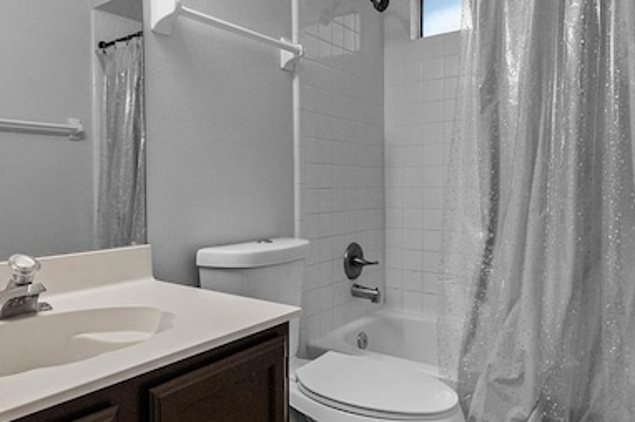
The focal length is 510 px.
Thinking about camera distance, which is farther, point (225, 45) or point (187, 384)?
point (225, 45)

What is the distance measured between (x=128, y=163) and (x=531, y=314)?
4.05ft

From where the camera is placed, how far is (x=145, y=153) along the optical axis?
53.5 inches

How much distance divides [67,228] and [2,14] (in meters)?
0.50

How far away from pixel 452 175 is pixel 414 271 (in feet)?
2.99

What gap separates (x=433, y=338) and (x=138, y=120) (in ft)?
5.43

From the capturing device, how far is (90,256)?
120 cm

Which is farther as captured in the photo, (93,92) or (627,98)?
(627,98)

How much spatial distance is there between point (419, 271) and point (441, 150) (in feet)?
1.94

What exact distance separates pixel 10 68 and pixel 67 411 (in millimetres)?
800

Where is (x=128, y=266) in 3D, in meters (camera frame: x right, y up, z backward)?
(-0.49, -0.14, -1.29)

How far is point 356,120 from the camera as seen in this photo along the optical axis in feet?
7.71

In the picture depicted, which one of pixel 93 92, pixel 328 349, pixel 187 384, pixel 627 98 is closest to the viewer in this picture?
pixel 187 384

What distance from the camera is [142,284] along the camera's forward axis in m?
1.28

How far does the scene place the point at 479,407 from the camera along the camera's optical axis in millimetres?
1613

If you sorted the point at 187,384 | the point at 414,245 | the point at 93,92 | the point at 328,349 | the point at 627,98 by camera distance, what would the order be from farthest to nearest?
the point at 414,245
the point at 328,349
the point at 627,98
the point at 93,92
the point at 187,384

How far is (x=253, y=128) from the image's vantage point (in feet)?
5.69

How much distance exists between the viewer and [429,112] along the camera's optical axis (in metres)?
2.48

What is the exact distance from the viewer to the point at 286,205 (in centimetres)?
191

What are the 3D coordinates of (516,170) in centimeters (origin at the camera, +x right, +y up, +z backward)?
(60, 13, -160)

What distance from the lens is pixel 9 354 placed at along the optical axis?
0.93 meters

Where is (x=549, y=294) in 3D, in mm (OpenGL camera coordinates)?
(669, -242, -1557)

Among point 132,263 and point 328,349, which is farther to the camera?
point 328,349
